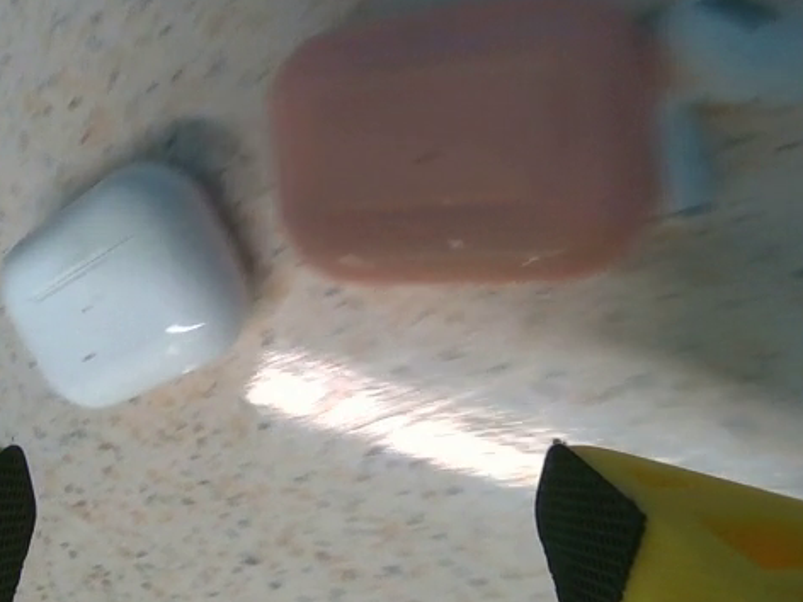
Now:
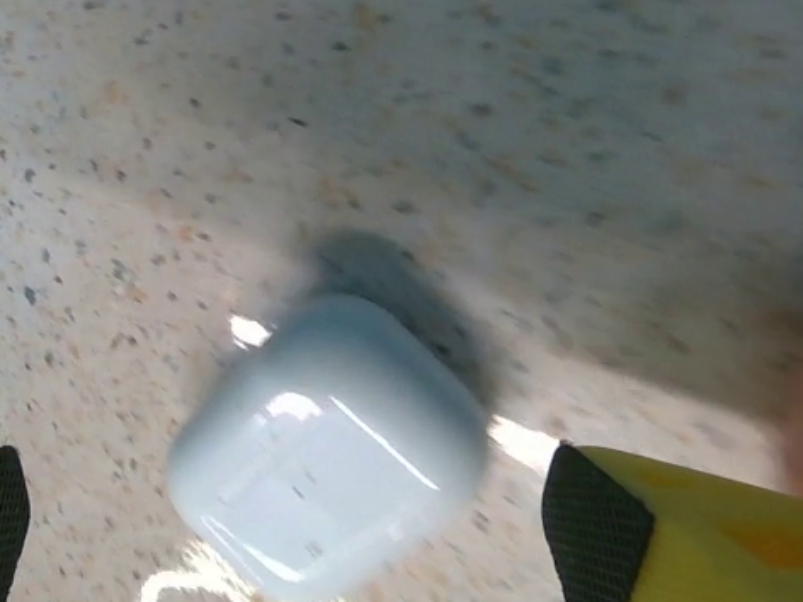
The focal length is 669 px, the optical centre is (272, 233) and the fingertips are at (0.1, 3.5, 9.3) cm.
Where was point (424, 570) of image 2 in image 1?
[163, 404]
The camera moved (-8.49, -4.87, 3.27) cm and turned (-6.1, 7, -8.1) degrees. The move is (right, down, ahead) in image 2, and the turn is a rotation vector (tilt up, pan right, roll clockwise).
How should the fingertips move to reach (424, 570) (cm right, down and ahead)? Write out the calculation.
In image 1: (163, 404)
Lens distortion: small
With the camera's turn undone = (163, 404) rotated by (6.1, -7, 8.1) degrees = (62, 311)
Parallax in x = 62 − 424 = -362 px
Pixels from centre = 62 − 272 = -210 px
Depth = (focal length × move right − pixels from centre × move ahead) / parallax = (669 × (-8.49) − (-210) × 3.27) / (-362) = (-5679.81 − (-686.7)) / (-362) = -4993.11 / (-362) = 13.8 cm
Right of the camera = (x − centre x) × depth / focal length = (424 − 272) × 13.8 / 669 = 3.1 cm
Down from the camera = (y − centre y) × depth / focal length = (570 − 233) × 13.8 / 669 = 7.0 cm
From the fingertips = (right, down, depth) − fingertips = (3.1, 7.0, 13.8) − (0.1, 3.5, 9.3) = (3.0, 3.5, 4.5) cm
Between the fingers? no
